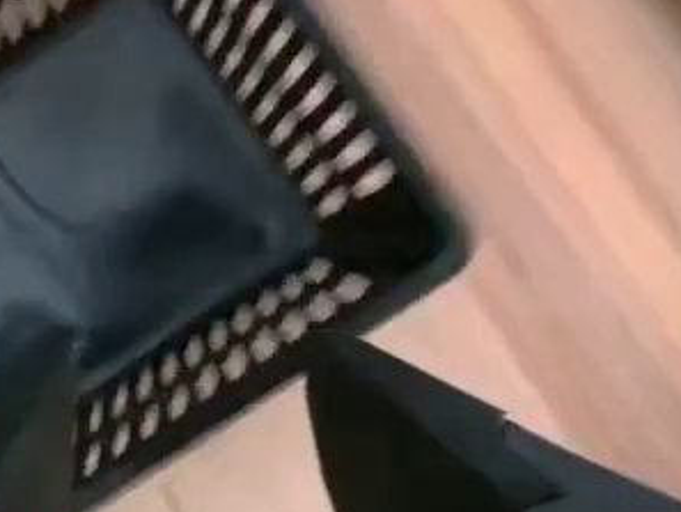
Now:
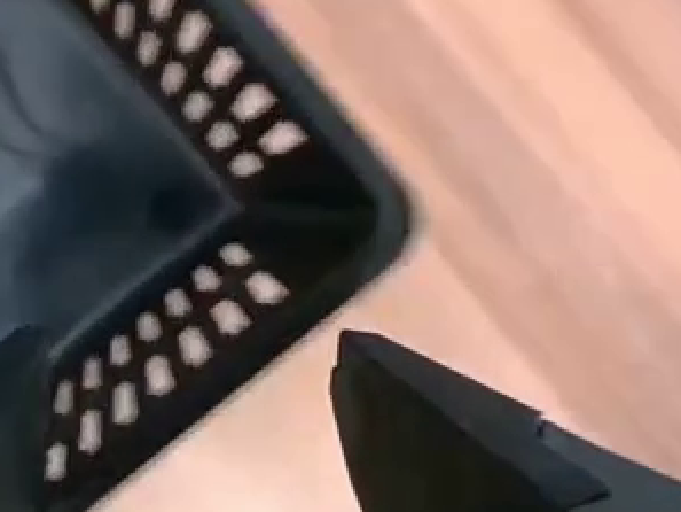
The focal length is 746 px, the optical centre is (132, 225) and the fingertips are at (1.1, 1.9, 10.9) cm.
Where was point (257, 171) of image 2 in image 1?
[341, 210]
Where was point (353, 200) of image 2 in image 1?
[422, 232]
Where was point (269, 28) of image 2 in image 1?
[383, 96]
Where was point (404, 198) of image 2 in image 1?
[464, 226]
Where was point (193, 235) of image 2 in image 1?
[278, 255]
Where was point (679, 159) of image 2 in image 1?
[669, 237]
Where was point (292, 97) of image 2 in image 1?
[393, 147]
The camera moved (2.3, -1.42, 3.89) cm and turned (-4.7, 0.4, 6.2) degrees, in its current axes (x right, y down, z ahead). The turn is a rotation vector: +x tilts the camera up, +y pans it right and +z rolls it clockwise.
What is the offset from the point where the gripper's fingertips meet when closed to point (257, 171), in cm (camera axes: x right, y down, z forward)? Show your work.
Match in image 1: (341, 210)
Lens distortion: small
Without the rotation = (341, 210) rotated by (4.7, -0.4, -6.2) degrees = (331, 126)
Disparity in x = 331 - 257 = 74 px
Pixels from centre = 331 - 132 = 199 px
Depth = (focal length * move right - pixels from centre * move ahead) / disparity = (746 * 2.3 - 199 * 3.89) / 74 = (1715.8 - 774.11) / 74 = 941.69 / 74 = 12.7 cm
Right of the camera = (x - centre x) * depth / focal length = (257 - 132) * 12.7 / 746 = 2.1 cm
Down from the camera = (y - centre y) * depth / focal length = (171 - 225) * 12.7 / 746 = -0.9 cm
From the fingertips = (right, down, depth) - fingertips = (2.1, -0.9, 12.7) - (1.1, 1.9, 10.9) = (1.0, -2.8, 1.8) cm
If I closed now, would that point be between the fingertips? no
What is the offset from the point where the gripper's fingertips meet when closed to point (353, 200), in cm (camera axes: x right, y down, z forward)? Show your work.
Match in image 1: (422, 232)
Lens distortion: small
Without the rotation = (422, 232) rotated by (4.7, -0.4, -6.2) degrees = (413, 140)
Disparity in x = 413 - 353 = 60 px
Pixels from centre = 413 - 132 = 281 px
Depth = (focal length * move right - pixels from centre * move ahead) / disparity = (746 * 2.3 - 281 * 3.89) / 60 = (1715.8 - 1093.09) / 60 = 622.71 / 60 = 10.4 cm
Right of the camera = (x - centre x) * depth / focal length = (353 - 132) * 10.4 / 746 = 3.1 cm
Down from the camera = (y - centre y) * depth / focal length = (200 - 225) * 10.4 / 746 = -0.3 cm
From the fingertips = (right, down, depth) - fingertips = (3.1, -0.3, 10.4) - (1.1, 1.9, 10.9) = (2.0, -2.2, -0.5) cm
If I closed now, would that point be between the fingertips? no
